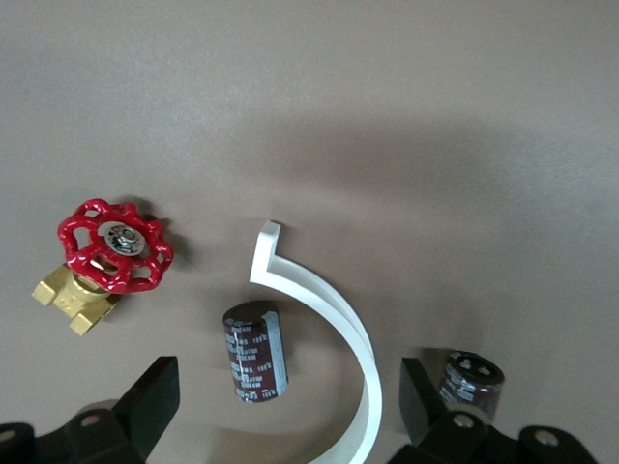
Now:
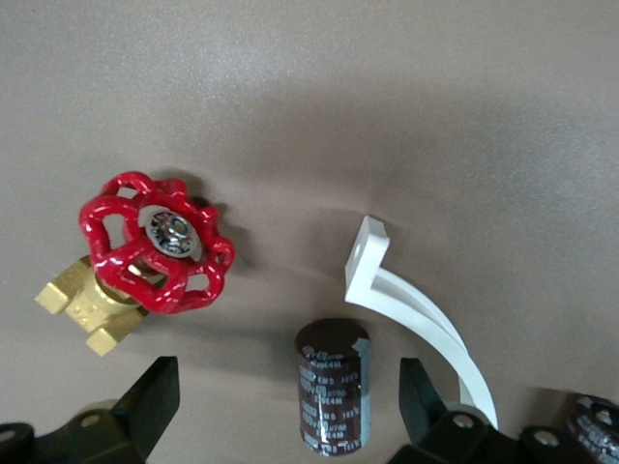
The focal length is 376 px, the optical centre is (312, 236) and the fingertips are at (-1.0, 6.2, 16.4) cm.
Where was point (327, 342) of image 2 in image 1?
[245, 315]
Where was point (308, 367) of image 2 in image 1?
[230, 333]
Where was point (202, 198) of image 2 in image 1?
[152, 215]
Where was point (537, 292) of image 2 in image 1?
[408, 271]
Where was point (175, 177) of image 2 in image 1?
[129, 201]
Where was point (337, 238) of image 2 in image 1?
[250, 238]
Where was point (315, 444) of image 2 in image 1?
[242, 394]
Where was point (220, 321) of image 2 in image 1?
[169, 305]
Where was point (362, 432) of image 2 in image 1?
[277, 383]
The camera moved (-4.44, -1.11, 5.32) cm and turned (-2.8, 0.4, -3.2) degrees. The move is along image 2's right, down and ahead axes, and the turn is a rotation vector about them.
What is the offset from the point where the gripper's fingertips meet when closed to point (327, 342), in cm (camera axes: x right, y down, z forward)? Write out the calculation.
Same point in image 1: (245, 315)
Lens distortion: small
Corrected for the turn = (245, 315) rotated by (2.8, -0.4, 3.2) degrees = (239, 292)
Shift in x = 239 - 327 = -88 px
Pixels from centre = 239 - 312 = -73 px
Depth = (focal length * move right - pixels from centre * move ahead) / shift = (376 * (-4.44) - (-73) * 5.32) / (-88) = (-1669.44 - (-388.36)) / (-88) = -1281.08 / (-88) = 14.6 cm
Right of the camera = (x - centre x) * depth / focal length = (327 - 312) * 14.6 / 376 = 0.6 cm
Down from the camera = (y - centre y) * depth / focal length = (342 - 236) * 14.6 / 376 = 4.1 cm
Offset = (right, down, depth) - fingertips = (0.6, 4.1, 14.6) - (-1.0, 6.2, 16.4) = (1.6, -2.1, -1.8) cm
Between the fingers? no
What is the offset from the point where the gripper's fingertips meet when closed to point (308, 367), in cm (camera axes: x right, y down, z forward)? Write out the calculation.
Same point in image 1: (230, 333)
Lens distortion: small
Corrected for the turn = (230, 333) rotated by (2.8, -0.4, 3.2) degrees = (223, 309)
Shift in x = 223 - 308 = -85 px
Pixels from centre = 223 - 312 = -89 px
Depth = (focal length * move right - pixels from centre * move ahead) / shift = (376 * (-4.44) - (-89) * 5.32) / (-85) = (-1669.44 - (-473.48)) / (-85) = -1195.96 / (-85) = 14.1 cm
Right of the camera = (x - centre x) * depth / focal length = (308 - 312) * 14.1 / 376 = -0.1 cm
Down from the camera = (y - centre y) * depth / focal length = (367 - 236) * 14.1 / 376 = 4.9 cm
Offset = (right, down, depth) - fingertips = (-0.1, 4.9, 14.1) - (-1.0, 6.2, 16.4) = (0.9, -1.3, -2.3) cm
Between the fingers? maybe
